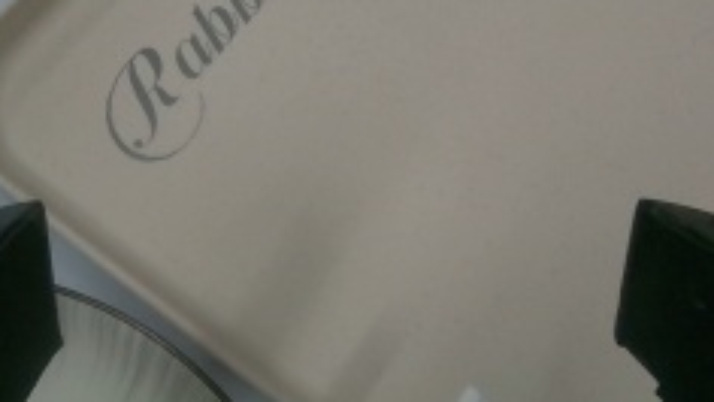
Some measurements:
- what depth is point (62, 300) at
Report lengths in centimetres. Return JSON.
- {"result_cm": 14.1}
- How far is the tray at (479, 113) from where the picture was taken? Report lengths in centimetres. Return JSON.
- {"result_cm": 20.3}
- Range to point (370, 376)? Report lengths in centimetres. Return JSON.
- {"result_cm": 17.4}
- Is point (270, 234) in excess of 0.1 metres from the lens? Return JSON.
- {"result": true}
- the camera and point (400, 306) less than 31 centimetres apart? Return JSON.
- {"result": true}
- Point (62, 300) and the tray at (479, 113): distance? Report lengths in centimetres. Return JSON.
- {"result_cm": 12.9}
